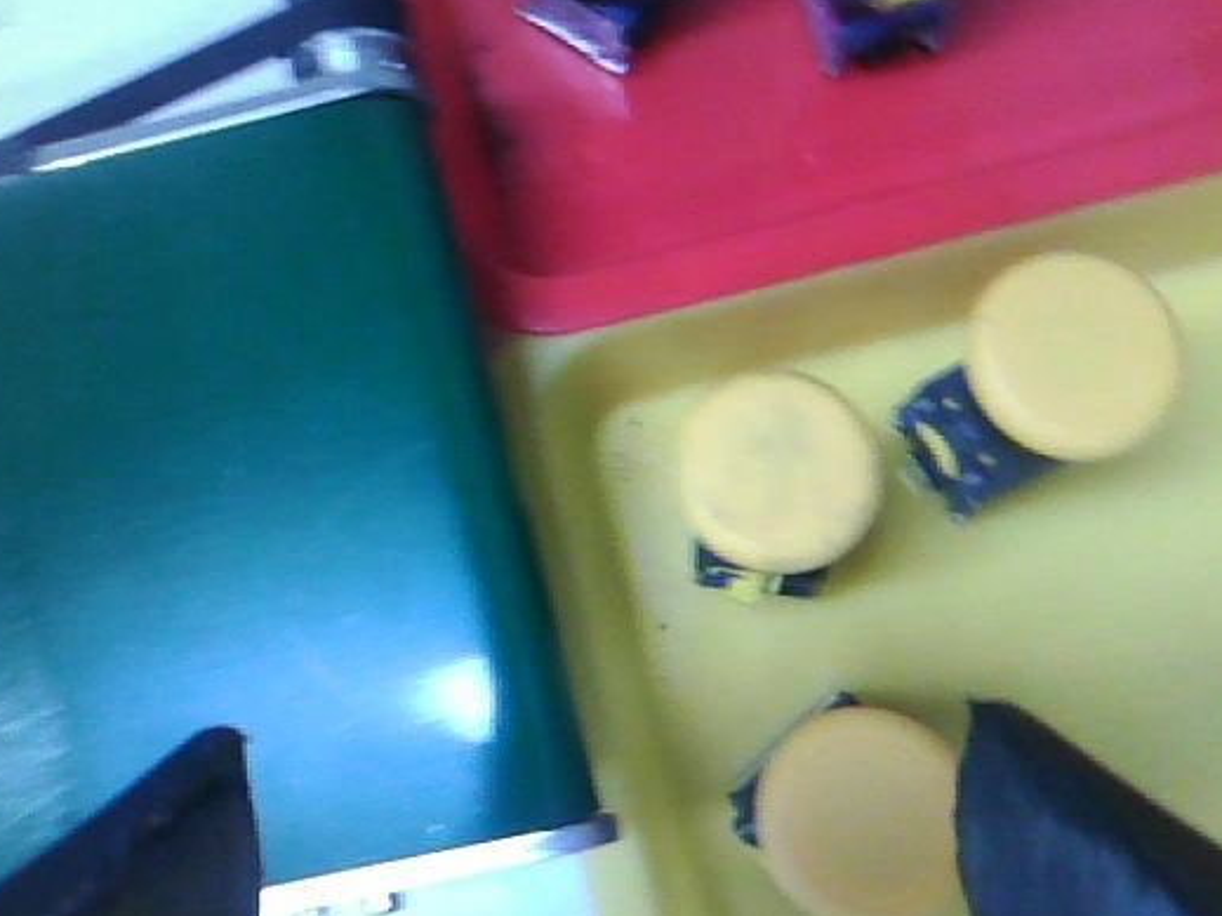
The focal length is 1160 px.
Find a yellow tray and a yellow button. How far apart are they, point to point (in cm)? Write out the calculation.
Yellow tray: at (1157, 599), depth ≈ 28.0 cm
Yellow button: at (1072, 352), depth ≈ 21.3 cm
Gap in the image plane ≈ 7.0 cm
Depth gap = 28.0 - 21.3 = 6.7 cm
Straight-line distance = √(gap in the image plane² + depth gap²) = √(7.0² + 6.7²) = 9.7 cm
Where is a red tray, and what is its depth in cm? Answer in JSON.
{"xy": [1105, 74], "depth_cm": 30.1}
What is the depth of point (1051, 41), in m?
0.303
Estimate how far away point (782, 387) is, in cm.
21.5
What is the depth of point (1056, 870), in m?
0.094
